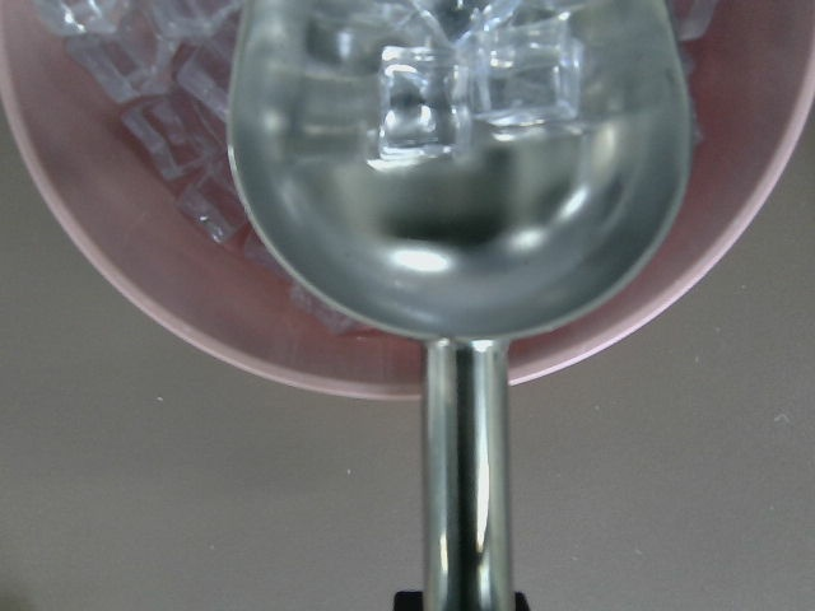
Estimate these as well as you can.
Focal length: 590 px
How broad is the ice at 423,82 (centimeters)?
approximately 2.1cm
